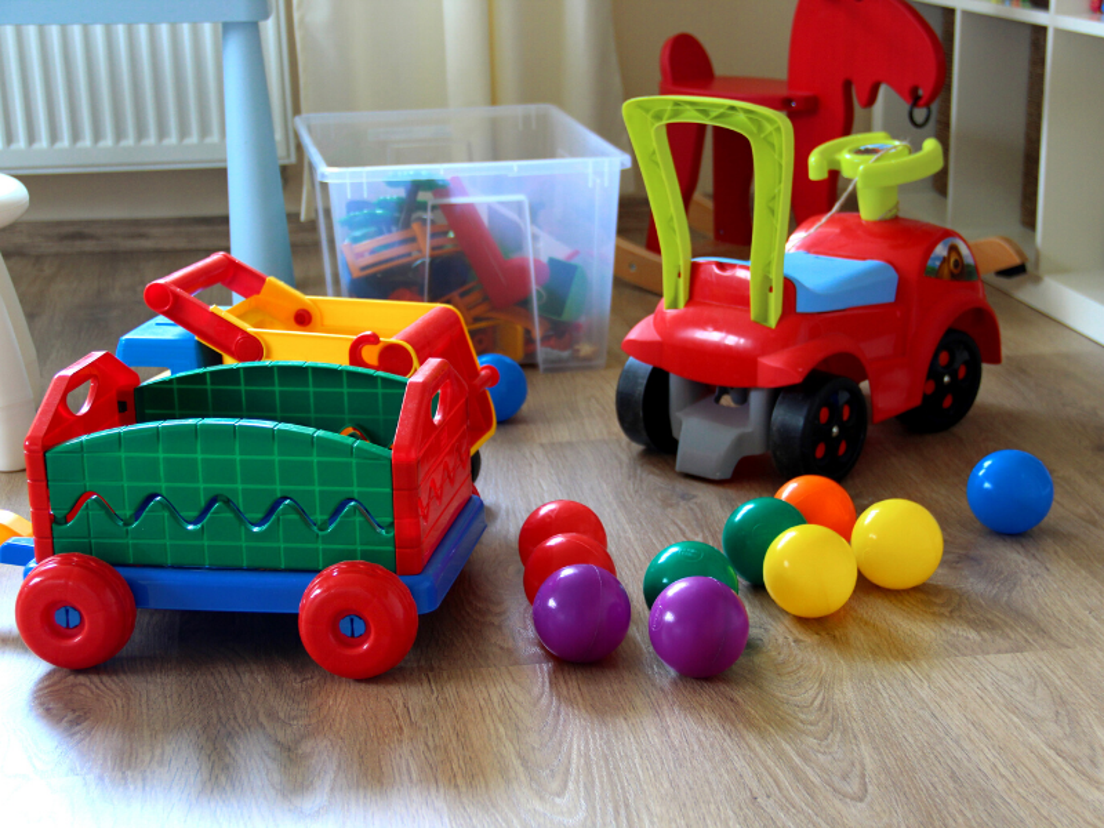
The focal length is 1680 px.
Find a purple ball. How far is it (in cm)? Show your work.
Pixel: (698, 627)
Opposite edges: (675, 581), (722, 671)
Apparent size = √((722 - 675)² + (671 - 581)²) = 102 px
Physical size ≈ 7.6 cm
Distance from the camera = focal length × physical size / apparent size = 1680 × 7.6 / 102 = 125.2 cm
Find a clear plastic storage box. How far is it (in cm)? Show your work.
Pixel: (475, 221)
Opposite edges: (296, 127), (610, 279)
Apparent size = √((610 - 296)² + (279 - 127)²) = 349 px
Physical size ≈ 39.8 cm
Distance from the camera = focal length × physical size / apparent size = 1680 × 39.8 / 349 = 191.6 cm
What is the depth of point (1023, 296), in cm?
215.6
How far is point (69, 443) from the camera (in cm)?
128.9
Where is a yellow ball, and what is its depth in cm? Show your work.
Pixel: (810, 570)
Opposite edges: (780, 534), (841, 606)
Apparent size = √((841 - 780)² + (606 - 534)²) = 94 px
Physical size ≈ 7.5 cm
Distance from the camera = focal length × physical size / apparent size = 1680 × 7.5 / 94 = 134.0 cm
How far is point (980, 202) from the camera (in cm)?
239.2
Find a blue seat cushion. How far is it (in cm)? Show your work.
Pixel: (834, 282)
Opposite edges: (700, 260), (896, 289)
Apparent size = √((896 - 700)² + (289 - 260)²) = 198 px
Physical size ≈ 18.9 cm
Distance from the camera = focal length × physical size / apparent size = 1680 × 18.9 / 198 = 160.4 cm
